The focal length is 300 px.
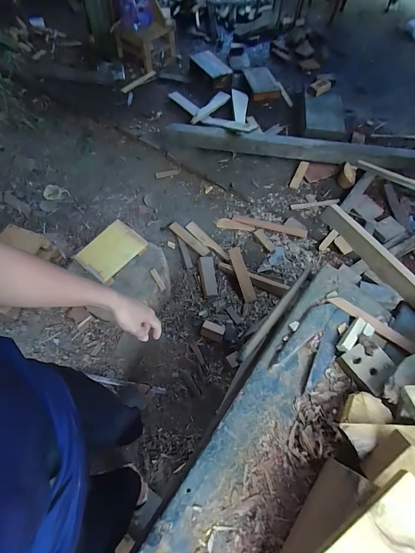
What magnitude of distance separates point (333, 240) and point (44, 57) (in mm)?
2399

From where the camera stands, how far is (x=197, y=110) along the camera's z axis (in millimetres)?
2104

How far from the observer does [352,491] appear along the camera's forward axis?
445 millimetres

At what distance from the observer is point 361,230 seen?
31.35 inches

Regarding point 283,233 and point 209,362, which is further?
point 283,233

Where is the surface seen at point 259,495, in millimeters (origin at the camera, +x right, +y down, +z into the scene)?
(98, 414, 558)

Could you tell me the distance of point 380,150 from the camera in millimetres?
1661

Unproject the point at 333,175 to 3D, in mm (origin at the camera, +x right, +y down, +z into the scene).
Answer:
(731, -586, 1715)

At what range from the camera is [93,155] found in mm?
1909

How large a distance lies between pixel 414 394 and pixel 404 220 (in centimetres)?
127.2

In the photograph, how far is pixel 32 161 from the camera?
5.948 ft

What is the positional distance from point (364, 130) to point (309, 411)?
206.0cm

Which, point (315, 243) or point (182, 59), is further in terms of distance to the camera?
point (182, 59)

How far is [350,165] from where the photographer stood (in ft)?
5.56

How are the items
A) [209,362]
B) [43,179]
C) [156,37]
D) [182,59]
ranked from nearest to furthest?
[209,362] < [43,179] < [156,37] < [182,59]

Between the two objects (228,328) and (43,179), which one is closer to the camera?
(228,328)

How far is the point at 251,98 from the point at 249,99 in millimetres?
85

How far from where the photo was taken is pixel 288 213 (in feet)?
5.33

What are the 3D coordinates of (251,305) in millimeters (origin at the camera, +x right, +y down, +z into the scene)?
(213, 142, 1434)

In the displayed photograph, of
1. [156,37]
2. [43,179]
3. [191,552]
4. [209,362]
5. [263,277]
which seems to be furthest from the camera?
[156,37]

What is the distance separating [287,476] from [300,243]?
1178mm

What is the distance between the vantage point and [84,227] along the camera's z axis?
1.64 meters

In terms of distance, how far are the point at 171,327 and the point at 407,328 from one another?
930mm
